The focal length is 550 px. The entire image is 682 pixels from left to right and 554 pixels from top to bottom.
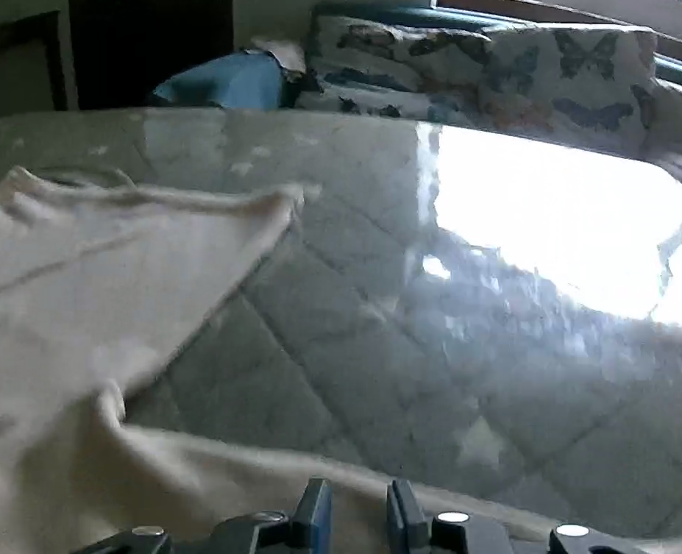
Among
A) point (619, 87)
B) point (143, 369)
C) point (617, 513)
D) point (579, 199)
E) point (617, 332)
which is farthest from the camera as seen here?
point (619, 87)

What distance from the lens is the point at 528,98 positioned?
1612mm

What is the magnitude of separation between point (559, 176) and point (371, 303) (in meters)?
0.275

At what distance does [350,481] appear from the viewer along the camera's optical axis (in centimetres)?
17.0

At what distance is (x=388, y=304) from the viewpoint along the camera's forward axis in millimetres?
275

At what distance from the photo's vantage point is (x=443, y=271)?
0.995ft

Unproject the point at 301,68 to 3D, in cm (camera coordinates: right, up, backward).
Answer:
(-13.4, 70.5, -174.4)

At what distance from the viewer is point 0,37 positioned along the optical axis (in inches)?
83.17

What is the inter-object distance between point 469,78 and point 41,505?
1.739 metres

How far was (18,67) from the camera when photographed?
2331 mm

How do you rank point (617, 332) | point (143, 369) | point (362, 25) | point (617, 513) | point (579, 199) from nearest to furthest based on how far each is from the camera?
point (617, 513) → point (143, 369) → point (617, 332) → point (579, 199) → point (362, 25)

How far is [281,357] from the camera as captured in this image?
0.775ft

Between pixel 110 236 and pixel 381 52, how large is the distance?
62.08 inches

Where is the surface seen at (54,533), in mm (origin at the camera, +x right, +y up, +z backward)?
(-98, -82, -151)

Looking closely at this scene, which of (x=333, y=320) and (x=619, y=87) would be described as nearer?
(x=333, y=320)

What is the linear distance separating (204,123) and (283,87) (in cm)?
122.9

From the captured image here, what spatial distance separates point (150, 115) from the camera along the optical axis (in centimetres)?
60.0

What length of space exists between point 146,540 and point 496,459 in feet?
0.462

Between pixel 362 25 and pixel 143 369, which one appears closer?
pixel 143 369

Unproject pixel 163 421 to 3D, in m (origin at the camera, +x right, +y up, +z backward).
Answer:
(-0.070, -0.055, -0.202)

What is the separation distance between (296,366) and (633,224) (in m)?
0.298

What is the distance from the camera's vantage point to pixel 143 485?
0.163 meters

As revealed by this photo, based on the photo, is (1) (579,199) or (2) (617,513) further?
(1) (579,199)
